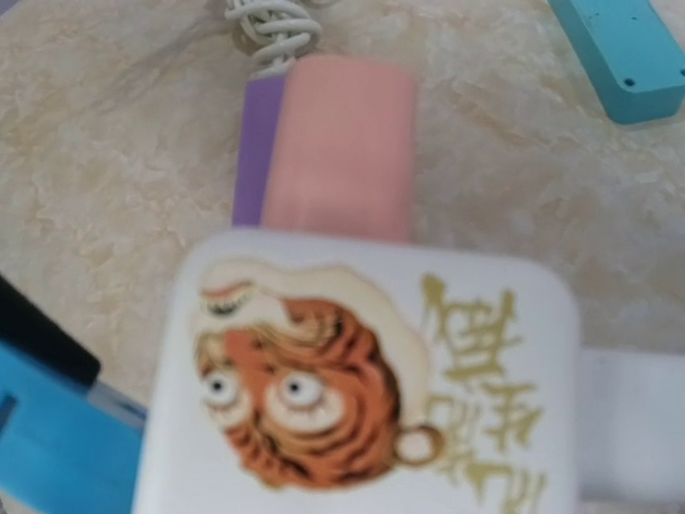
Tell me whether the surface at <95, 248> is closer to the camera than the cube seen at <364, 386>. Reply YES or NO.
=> NO
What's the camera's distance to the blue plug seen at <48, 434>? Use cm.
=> 6.6
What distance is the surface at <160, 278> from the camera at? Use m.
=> 0.324
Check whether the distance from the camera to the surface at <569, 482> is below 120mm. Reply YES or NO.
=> YES
